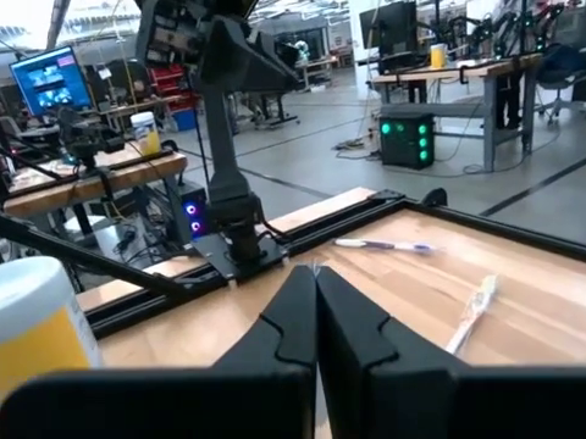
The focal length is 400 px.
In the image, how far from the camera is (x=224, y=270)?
67.3 cm

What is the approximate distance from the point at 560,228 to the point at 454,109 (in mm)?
1428

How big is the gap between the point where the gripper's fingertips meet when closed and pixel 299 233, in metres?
0.668

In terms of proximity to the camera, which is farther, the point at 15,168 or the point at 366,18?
the point at 366,18

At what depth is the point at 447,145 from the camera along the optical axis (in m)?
3.929

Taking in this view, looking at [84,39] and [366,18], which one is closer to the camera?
[366,18]

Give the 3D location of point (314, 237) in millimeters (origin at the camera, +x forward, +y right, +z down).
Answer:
(753, 40, 33)

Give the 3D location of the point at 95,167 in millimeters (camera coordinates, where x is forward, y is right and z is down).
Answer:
(1722, -878, -231)

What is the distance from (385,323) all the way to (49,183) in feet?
6.284

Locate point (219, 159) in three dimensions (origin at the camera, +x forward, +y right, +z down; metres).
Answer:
(0.647, -0.122, -0.100)

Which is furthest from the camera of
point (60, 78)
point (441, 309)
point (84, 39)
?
point (84, 39)

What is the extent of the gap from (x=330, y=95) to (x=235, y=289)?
611.1cm

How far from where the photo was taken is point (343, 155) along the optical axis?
14.214ft

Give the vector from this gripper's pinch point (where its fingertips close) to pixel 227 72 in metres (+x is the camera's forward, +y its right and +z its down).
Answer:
(0.244, -0.066, -0.150)

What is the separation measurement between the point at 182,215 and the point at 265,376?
2239 millimetres

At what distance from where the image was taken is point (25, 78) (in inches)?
108.97

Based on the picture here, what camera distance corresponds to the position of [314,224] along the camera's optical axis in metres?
0.798

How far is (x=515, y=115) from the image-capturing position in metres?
3.534

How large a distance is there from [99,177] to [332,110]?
4.892 metres

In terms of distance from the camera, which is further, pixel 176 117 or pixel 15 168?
pixel 176 117

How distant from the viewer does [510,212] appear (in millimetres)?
2515

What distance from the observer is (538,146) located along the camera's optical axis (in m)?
3.580

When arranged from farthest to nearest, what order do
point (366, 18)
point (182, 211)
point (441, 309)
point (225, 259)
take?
1. point (366, 18)
2. point (182, 211)
3. point (225, 259)
4. point (441, 309)

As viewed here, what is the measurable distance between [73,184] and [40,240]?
1.275m

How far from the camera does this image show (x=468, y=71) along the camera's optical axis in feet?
10.014

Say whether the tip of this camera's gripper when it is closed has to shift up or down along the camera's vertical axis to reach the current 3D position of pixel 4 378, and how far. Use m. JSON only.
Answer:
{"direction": "down", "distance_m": 0.104}

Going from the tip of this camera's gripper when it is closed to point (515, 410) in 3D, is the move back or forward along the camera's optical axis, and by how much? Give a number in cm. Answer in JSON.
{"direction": "back", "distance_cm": 7.4}
